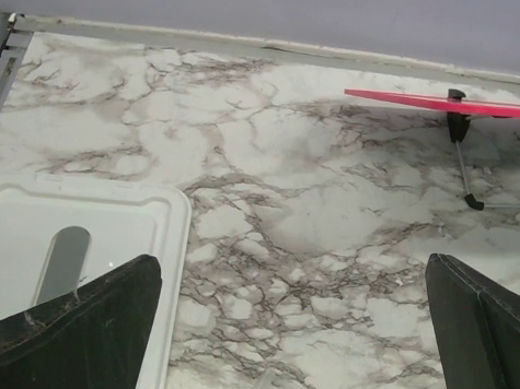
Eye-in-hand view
Input: what sideways move puts the gripper in line with the white lid at (14, 234)? Use millimetres.
Output: Left by 288mm
Input: What is the forward (approach-axis) distance from the jaw tips to the white lid at (14, 234)? Use millimetres.
Output: 195mm
